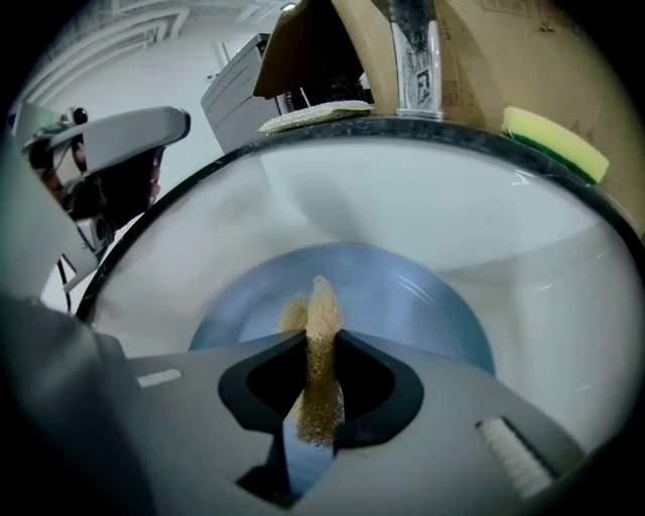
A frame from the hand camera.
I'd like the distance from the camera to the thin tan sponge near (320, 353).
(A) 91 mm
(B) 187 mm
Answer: (A) 91 mm
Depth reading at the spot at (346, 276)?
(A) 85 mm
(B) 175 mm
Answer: (B) 175 mm
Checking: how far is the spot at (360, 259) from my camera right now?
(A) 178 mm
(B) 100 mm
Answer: (A) 178 mm
